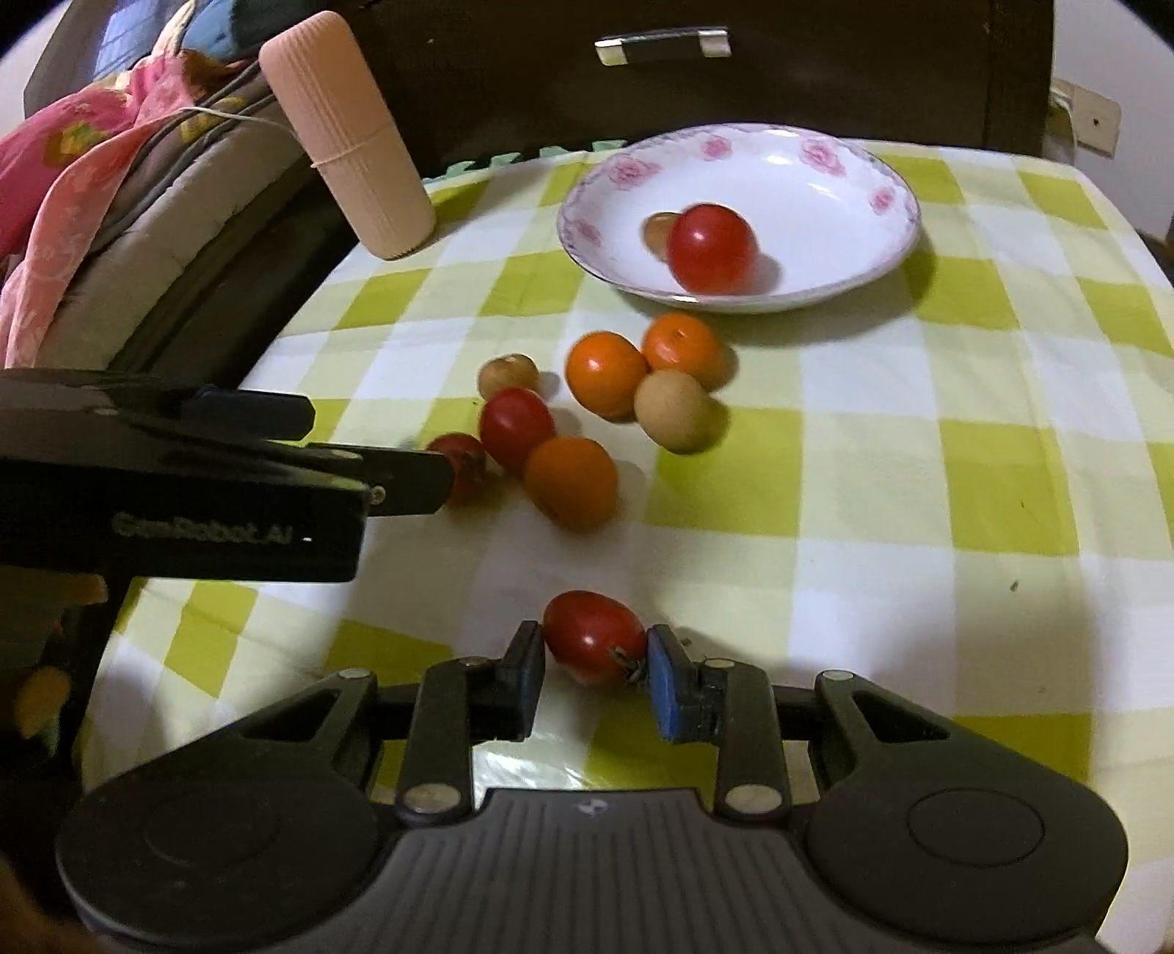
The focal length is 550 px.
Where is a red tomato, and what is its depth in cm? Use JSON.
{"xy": [593, 637], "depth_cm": 13.4}
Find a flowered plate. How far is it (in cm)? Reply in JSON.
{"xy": [872, 270], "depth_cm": 18.2}
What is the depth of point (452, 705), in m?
0.079
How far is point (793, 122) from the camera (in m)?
0.291
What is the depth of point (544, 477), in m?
0.184
